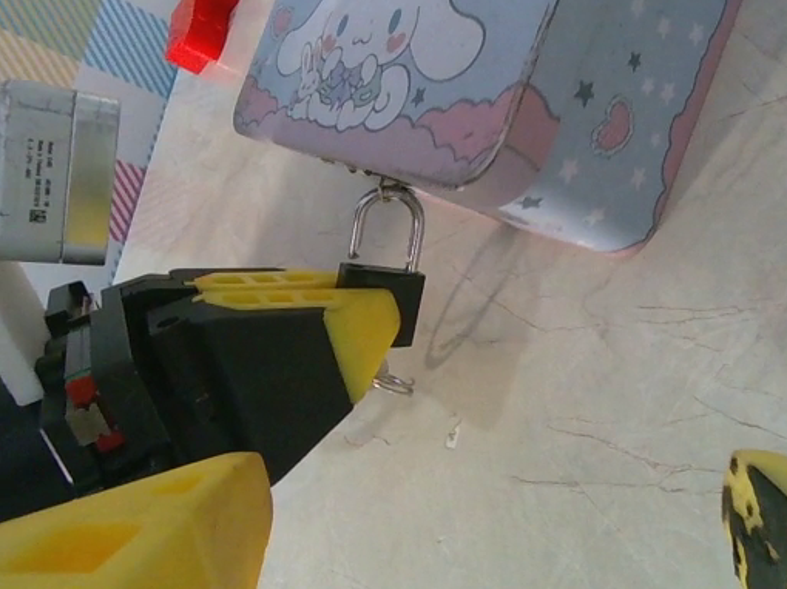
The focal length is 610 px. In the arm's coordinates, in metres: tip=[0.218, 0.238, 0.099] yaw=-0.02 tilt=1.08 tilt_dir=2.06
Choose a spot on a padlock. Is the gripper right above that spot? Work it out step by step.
Padlock: pixel (405, 282)
Spot straight below the gripper: (731, 496)
Offset right in the picture ≈ -0.096 m
Offset up in the picture ≈ 0.076 m
Picture right, in the arm's axes = (cos(yaw), sin(yaw)) = (cos(-0.02), sin(-0.02)) = (1.000, -0.020)
Picture up, in the arm's axes = (-sin(yaw), cos(yaw)) = (0.020, 1.000)
Move = offset right × picture right + offset up × picture up = -0.096 × (1.000, -0.020) + 0.076 × (0.020, 1.000) = (-0.094, 0.078) m
Target = tip + move = (0.218, 0.238) + (-0.094, 0.078) = (0.124, 0.316) m
Distance to move = √((-0.094)² + 0.078²) = 0.122 m
Lined up (within 0.02 m)? 0.122 ≥ 0.02, so no
